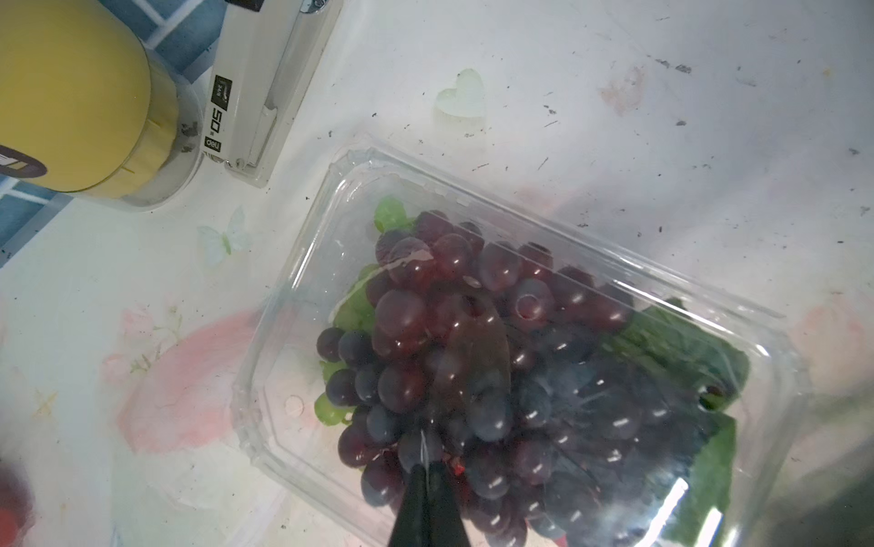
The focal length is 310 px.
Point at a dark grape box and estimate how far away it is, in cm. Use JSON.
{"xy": [599, 390], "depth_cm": 11.4}
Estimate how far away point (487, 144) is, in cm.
20.3
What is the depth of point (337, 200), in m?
0.214
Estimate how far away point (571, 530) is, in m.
0.108
